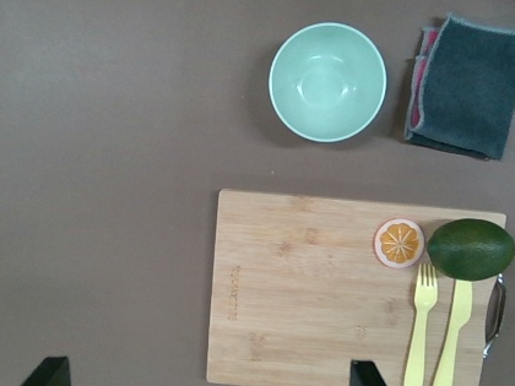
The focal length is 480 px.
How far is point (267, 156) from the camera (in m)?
0.56
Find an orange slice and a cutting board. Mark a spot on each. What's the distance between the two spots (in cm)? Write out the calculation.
Orange slice: pixel (399, 240), depth ≈ 54.4 cm
Cutting board: pixel (307, 302), depth ≈ 56.3 cm
Difference in the image plane ≈ 12.7 cm
Depth difference = 56.3 - 54.4 = 1.9 cm
Distance = √(difference in the image plane² + depth difference²) = √(12.7² + 1.9²) = 12.8 cm
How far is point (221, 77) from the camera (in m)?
0.55
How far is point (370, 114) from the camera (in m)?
0.49
